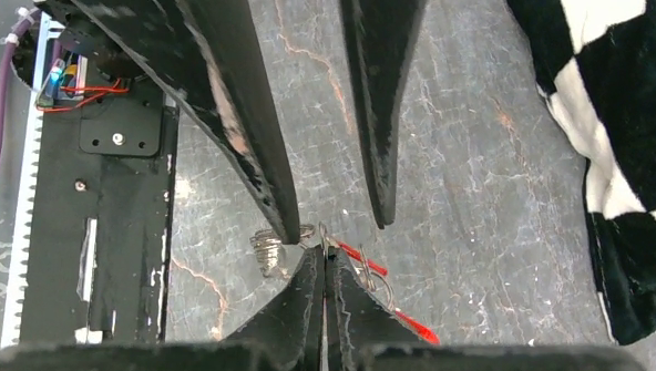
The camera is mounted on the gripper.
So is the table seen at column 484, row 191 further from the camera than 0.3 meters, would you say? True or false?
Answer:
True
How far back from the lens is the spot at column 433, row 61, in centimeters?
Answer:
I'd estimate 50.6 centimeters.
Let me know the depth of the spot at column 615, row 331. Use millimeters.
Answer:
The depth is 468 millimeters.
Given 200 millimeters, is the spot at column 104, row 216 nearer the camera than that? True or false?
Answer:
False
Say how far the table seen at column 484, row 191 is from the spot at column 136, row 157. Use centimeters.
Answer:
About 33.9 centimeters.
